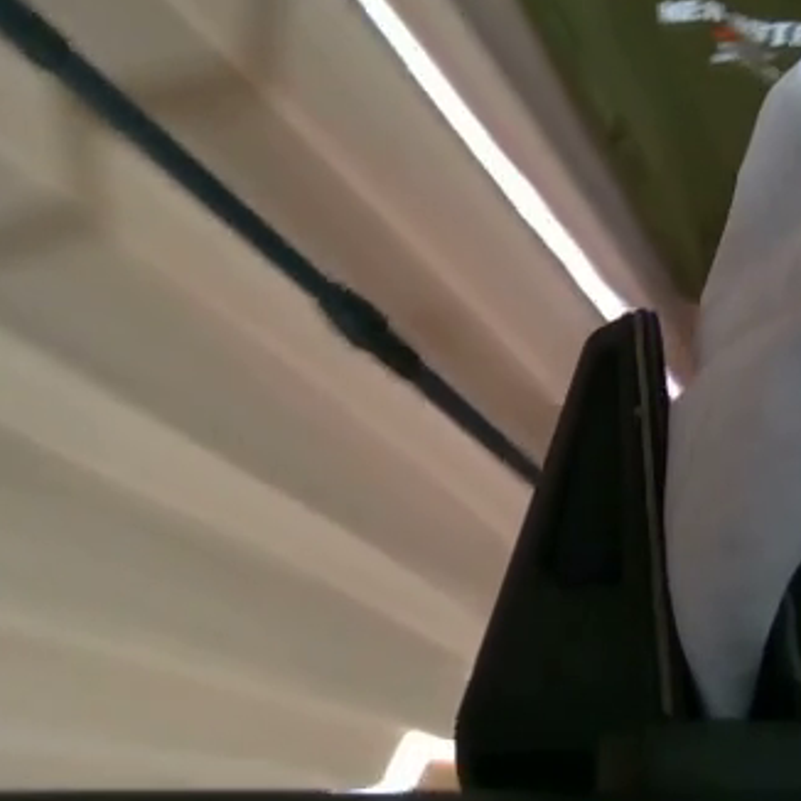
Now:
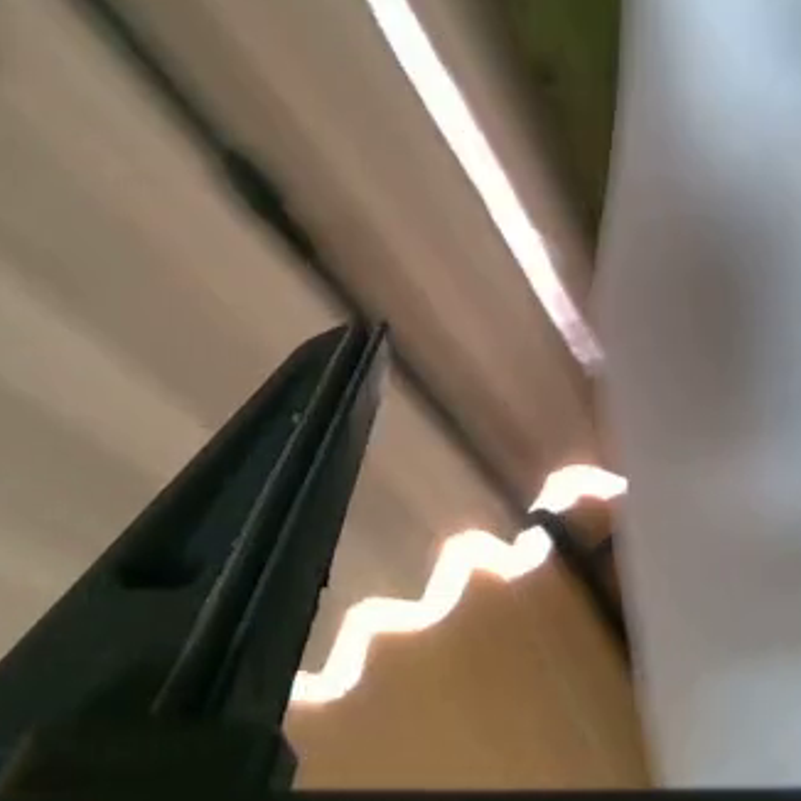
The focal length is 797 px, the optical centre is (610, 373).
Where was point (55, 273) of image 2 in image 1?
[188, 394]
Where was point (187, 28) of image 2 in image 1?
[276, 155]
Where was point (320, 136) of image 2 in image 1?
[407, 228]
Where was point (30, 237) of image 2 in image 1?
[164, 366]
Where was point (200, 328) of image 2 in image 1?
[319, 419]
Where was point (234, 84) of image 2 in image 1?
[323, 197]
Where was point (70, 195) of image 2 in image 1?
[192, 322]
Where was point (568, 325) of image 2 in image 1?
hidden
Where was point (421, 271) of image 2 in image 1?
[515, 333]
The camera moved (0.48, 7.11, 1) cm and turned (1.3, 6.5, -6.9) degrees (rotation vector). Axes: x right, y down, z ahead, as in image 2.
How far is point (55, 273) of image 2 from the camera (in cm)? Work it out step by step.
Match in image 1: (188, 394)
Lens distortion: small
With the camera's turn undone = (188, 394) rotated by (-1.3, -6.5, 6.9) degrees = (64, 354)
Shift in y = 354 - 273 = 81 px
Pixels from centre = 354 - 373 = -19 px
Depth = (focal length × move down - pixels from centre × move ahead) / shift = (797 × 7.11 - (-19) × 1) / 81 = (5666.67 - (-19)) / 81 = 5685.67 / 81 = 70.2 cm
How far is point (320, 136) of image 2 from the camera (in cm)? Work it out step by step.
Match in image 1: (407, 228)
Lens distortion: small
With the camera's turn undone = (407, 228) rotated by (-1.3, -6.5, 6.9) degrees = (327, 212)
Shift in y = 212 - 136 = 76 px
Pixels from centre = 212 - 373 = -161 px
Depth = (focal length × move down - pixels from centre × move ahead) / shift = (797 × 7.11 - (-161) × 1) / 76 = (5666.67 - (-161)) / 76 = 5827.67 / 76 = 76.7 cm
